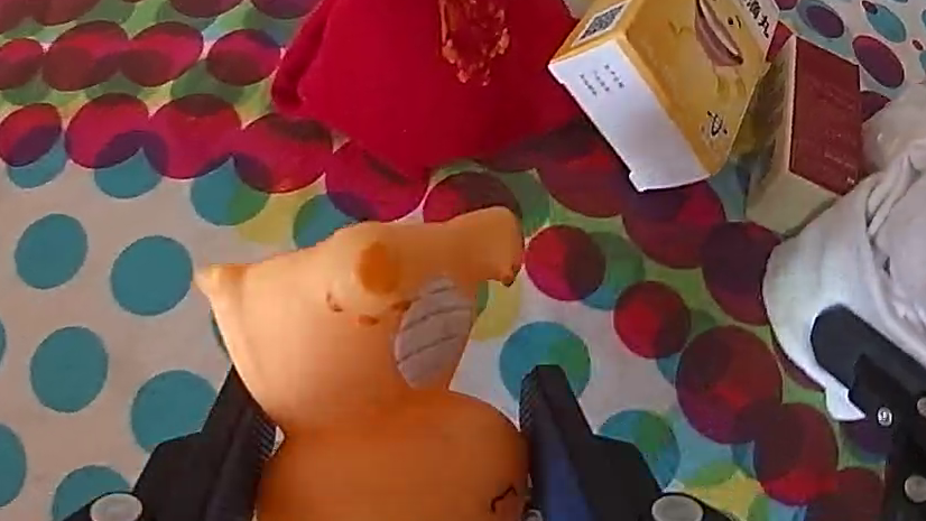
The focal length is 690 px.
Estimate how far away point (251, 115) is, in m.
0.212
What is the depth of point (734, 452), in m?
0.160
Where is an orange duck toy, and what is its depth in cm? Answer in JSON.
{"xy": [396, 510], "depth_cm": 8.9}
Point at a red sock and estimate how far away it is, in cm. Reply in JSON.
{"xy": [427, 55], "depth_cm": 17.3}
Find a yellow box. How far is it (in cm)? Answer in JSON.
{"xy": [664, 65], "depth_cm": 17.0}
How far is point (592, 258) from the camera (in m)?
0.189
